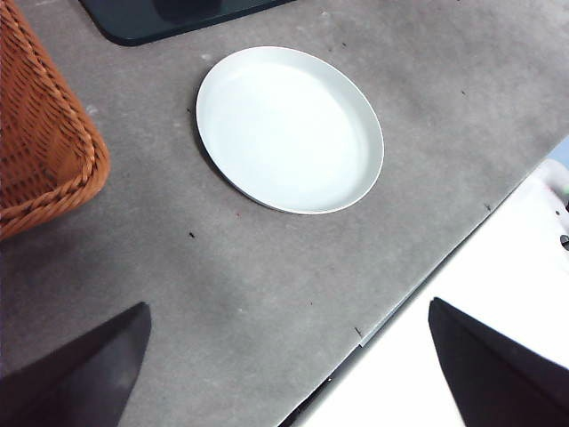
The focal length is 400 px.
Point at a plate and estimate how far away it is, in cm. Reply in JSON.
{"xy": [289, 128], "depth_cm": 39.8}
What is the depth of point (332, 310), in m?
0.34
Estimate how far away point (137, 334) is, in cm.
11.3
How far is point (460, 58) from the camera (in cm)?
54.8
